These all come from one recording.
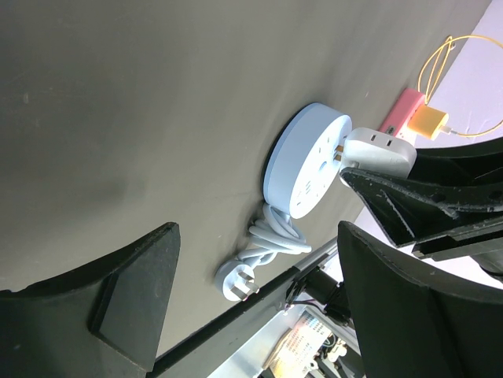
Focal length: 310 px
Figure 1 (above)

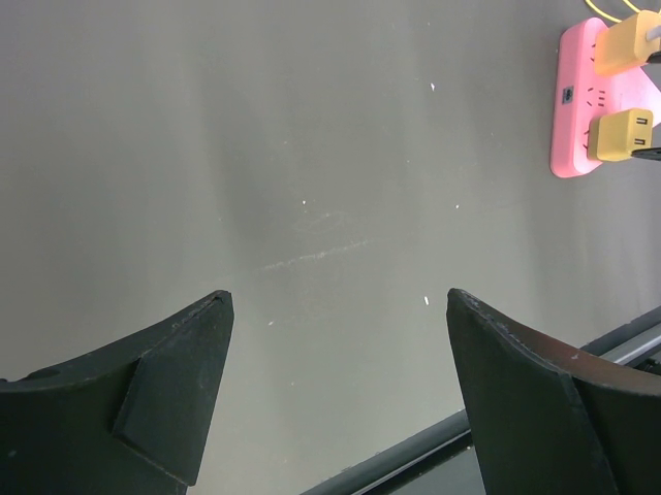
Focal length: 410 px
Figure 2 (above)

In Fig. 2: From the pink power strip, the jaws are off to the left as seen in the photo.
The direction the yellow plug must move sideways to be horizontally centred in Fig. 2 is left.
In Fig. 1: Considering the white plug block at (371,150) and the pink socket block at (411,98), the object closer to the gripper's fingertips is the white plug block.
